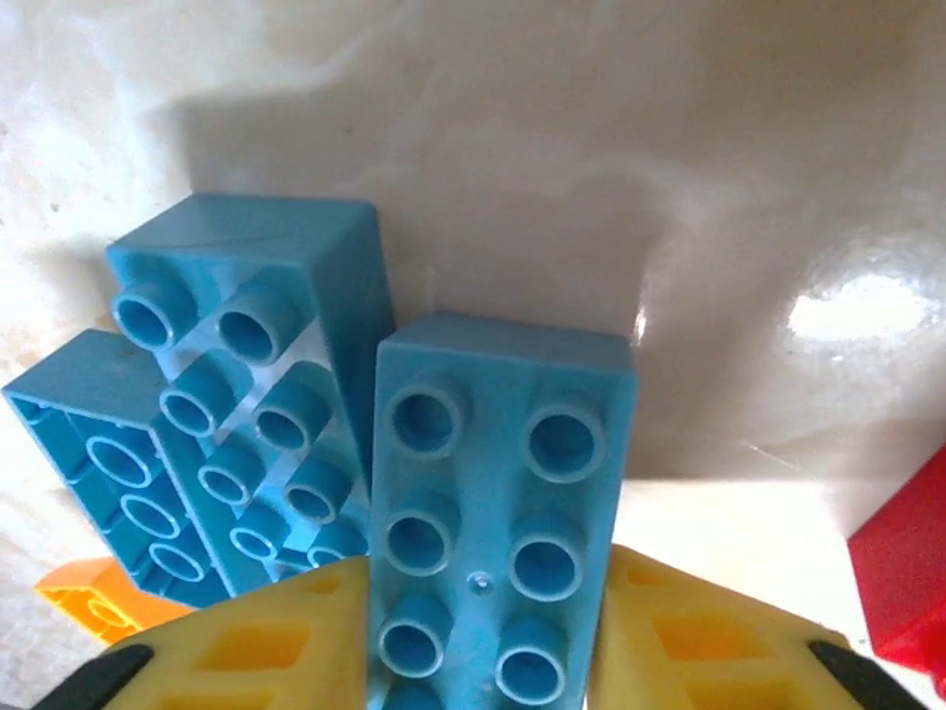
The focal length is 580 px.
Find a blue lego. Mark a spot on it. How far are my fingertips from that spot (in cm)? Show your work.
Where the fingertips would meet: at (477, 581), depth: about 9.3 cm
Blue lego: at (504, 417), depth: about 6.8 cm
Forward = object depth - fingertip depth = 6.8 - 9.3 = -2.5 cm
Right of the fingertips: about 0.3 cm
Down from the fingertips: about -2.9 cm
Straight-line distance = sqrt(forward^2 + right^2 + down^2) = sqrt((-2.5)^2 + 0.3^2 + (-2.9)^2) = 3.8 cm
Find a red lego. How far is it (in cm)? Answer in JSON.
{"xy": [897, 550], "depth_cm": 8.2}
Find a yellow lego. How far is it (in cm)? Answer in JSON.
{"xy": [90, 590], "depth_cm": 15.0}
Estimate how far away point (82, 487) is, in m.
0.114
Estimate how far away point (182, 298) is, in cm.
7.6
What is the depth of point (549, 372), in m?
0.065
